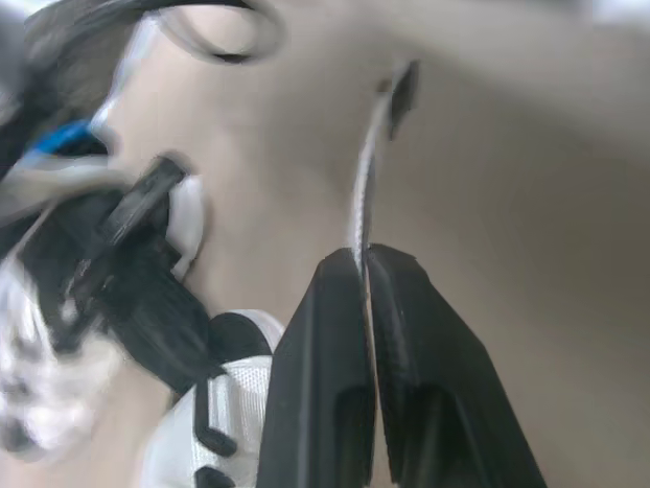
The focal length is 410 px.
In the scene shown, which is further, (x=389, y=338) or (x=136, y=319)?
(x=136, y=319)

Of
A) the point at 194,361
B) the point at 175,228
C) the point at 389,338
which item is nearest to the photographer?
the point at 389,338

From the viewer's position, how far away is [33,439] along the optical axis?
307 millimetres

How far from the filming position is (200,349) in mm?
177

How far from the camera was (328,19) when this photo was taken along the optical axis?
0.943 feet

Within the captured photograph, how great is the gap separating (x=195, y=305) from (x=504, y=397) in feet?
0.500

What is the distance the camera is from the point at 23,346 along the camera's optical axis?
0.925 feet

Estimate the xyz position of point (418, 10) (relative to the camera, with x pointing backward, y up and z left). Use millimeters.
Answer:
(-224, 129, -52)

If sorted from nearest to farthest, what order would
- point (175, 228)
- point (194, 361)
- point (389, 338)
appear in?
1. point (389, 338)
2. point (194, 361)
3. point (175, 228)

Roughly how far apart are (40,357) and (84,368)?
29 millimetres

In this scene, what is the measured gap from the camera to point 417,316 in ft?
0.219

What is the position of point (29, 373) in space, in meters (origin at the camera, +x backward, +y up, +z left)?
(-0.287, -0.091, 0.207)

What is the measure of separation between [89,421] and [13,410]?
0.051 meters

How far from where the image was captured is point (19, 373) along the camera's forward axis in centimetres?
28.7

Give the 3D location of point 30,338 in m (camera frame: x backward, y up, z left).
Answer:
(-0.280, -0.064, 0.201)

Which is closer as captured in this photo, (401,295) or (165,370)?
(401,295)

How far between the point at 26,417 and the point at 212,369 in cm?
22.7

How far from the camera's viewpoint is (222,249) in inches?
11.22

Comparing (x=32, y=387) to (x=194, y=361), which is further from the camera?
(x=32, y=387)

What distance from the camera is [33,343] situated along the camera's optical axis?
28.0 centimetres

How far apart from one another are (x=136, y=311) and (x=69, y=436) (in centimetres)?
21.8

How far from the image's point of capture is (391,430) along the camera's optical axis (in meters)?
0.065

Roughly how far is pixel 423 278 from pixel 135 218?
13.0 cm
